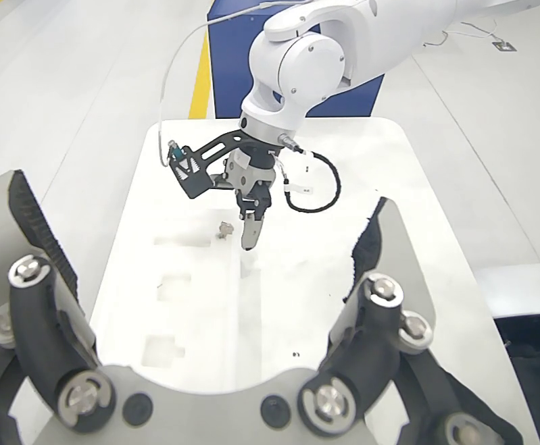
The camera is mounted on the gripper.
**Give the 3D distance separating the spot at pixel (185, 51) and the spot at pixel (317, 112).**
Roughly 164.5 centimetres

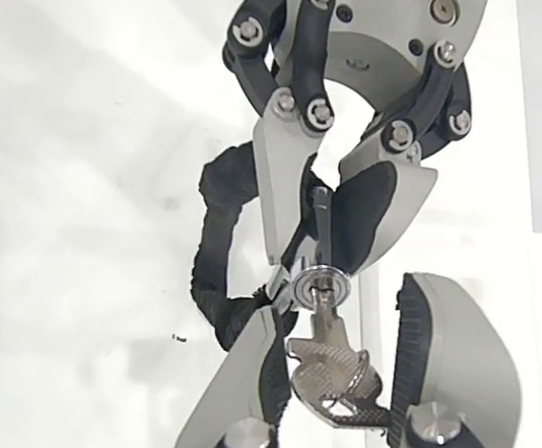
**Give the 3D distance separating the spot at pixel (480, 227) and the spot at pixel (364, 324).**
Roughly 15.5 centimetres

